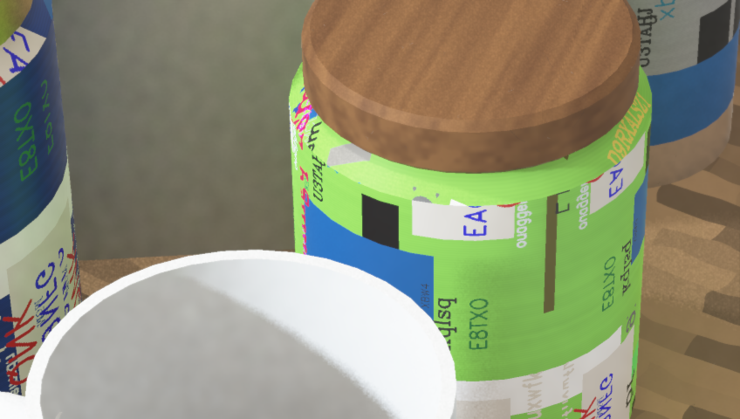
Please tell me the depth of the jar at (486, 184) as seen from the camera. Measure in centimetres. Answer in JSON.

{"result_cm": 62.5}

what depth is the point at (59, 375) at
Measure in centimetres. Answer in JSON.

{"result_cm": 57.8}

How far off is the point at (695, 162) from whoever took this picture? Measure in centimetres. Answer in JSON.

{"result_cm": 79.1}

